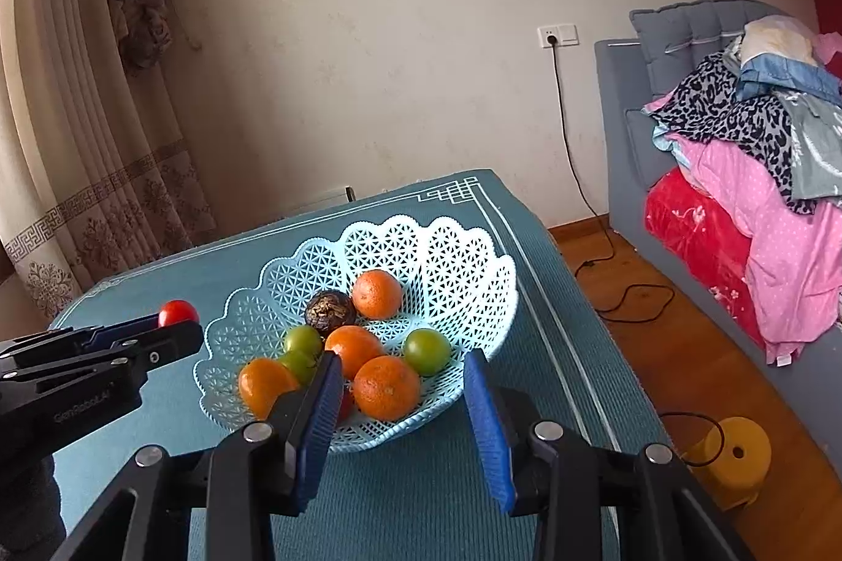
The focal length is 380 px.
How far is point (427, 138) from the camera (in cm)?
141.0
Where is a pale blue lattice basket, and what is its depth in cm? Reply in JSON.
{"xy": [459, 289], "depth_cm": 27.4}
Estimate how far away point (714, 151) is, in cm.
84.4
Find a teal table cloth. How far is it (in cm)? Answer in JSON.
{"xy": [401, 560], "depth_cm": 14.0}
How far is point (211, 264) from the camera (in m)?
0.499
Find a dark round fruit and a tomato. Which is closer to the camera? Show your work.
Dark round fruit: at (330, 311), depth ≈ 28.3 cm
Tomato: at (176, 311), depth ≈ 17.9 cm
Depths: 17.9 < 28.3
Closer to the camera: tomato
